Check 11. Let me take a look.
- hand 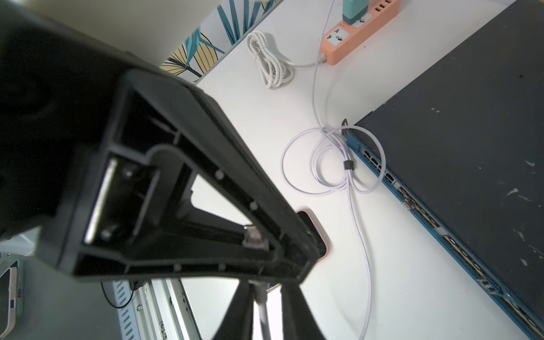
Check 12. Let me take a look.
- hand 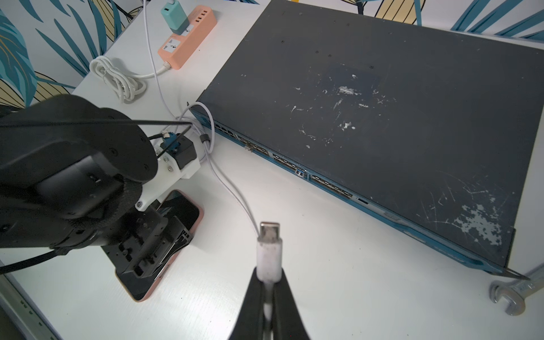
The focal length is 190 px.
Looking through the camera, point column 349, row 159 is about twenty-five centimetres away.
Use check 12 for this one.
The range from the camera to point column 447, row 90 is twenty-six centimetres.
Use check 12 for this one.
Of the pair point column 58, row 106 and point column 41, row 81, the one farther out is point column 41, row 81.
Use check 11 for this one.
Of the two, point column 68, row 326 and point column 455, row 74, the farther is point column 68, row 326.
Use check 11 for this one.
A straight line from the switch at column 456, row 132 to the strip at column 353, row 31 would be twenty-four centimetres long.
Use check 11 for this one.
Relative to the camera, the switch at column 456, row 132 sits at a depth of twenty-four centimetres.
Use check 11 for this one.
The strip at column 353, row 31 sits thirty-six centimetres from the camera.
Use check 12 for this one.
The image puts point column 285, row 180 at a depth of thirty-one centimetres.
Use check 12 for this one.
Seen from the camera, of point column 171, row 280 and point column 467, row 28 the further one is point column 467, row 28.
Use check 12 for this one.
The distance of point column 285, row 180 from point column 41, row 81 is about sixty-seven centimetres.
